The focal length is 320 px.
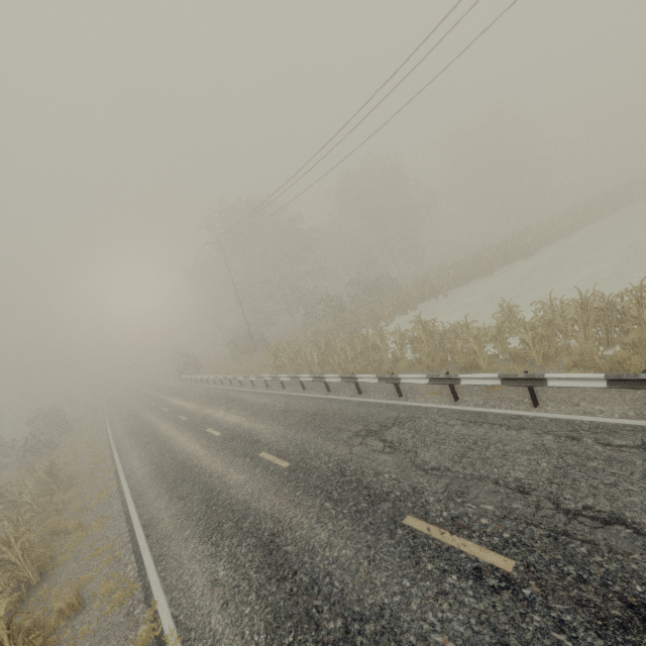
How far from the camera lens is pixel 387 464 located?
23.5 feet

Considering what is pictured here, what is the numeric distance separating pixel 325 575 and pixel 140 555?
555cm

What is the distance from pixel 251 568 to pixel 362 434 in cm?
407

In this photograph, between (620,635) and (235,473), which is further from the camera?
(235,473)

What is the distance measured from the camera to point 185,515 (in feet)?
28.5

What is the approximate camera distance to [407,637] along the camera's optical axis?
389 centimetres

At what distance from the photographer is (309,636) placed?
14.4ft

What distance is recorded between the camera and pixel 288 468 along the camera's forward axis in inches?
342

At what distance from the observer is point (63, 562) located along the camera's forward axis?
9305 millimetres

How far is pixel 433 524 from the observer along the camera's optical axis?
521 cm

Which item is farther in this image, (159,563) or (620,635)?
(159,563)

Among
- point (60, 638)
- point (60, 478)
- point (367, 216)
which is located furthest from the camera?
point (367, 216)

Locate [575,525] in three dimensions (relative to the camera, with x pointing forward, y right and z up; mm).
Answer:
(4320, 3382, -2707)

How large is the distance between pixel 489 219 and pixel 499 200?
24.4 ft

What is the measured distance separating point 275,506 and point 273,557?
4.69ft

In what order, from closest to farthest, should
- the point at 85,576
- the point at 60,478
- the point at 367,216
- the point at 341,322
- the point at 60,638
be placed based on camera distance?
1. the point at 60,638
2. the point at 85,576
3. the point at 60,478
4. the point at 341,322
5. the point at 367,216

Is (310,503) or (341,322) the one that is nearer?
(310,503)

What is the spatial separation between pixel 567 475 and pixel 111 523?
12664 mm

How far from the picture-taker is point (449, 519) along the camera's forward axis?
17.0ft

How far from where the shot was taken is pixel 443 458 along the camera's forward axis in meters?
6.63

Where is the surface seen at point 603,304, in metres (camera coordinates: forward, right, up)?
(9.18, 7.96, 0.53)

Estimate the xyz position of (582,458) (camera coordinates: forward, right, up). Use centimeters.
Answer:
(532, 428, -224)
